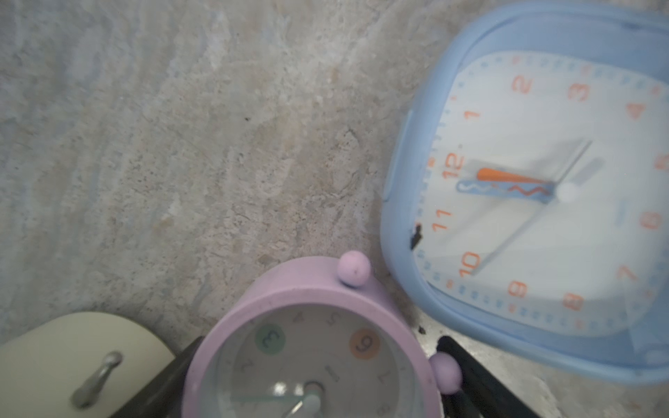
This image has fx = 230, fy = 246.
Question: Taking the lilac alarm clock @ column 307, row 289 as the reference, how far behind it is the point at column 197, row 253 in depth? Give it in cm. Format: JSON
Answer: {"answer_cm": 3.6}

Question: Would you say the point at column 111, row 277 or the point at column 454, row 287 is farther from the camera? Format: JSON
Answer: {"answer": "point at column 111, row 277"}

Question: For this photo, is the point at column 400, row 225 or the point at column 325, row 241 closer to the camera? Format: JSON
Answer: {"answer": "point at column 400, row 225"}

